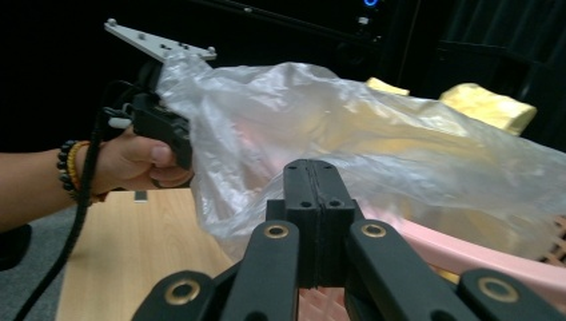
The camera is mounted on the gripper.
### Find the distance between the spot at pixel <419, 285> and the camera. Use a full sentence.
The distance between the lens and the spot at pixel <419, 285> is 5.3 centimetres.

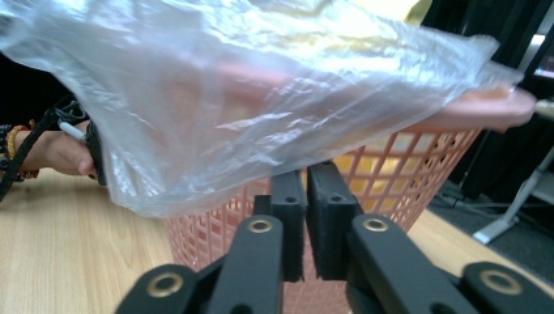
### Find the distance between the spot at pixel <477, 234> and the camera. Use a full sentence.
The distance between the lens and the spot at pixel <477, 234> is 147.1 centimetres.

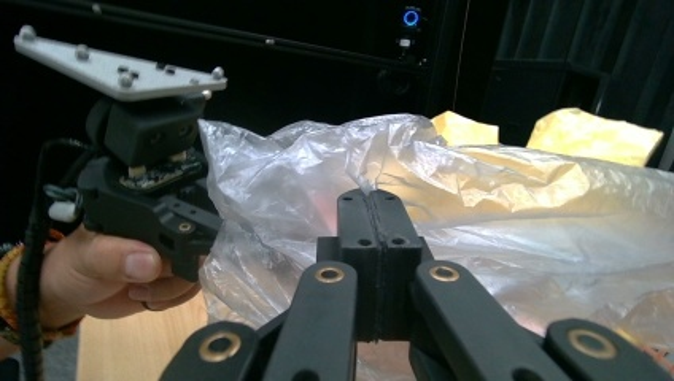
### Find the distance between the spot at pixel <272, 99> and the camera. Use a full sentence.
The distance between the lens and the spot at pixel <272, 99> is 122.7 centimetres.

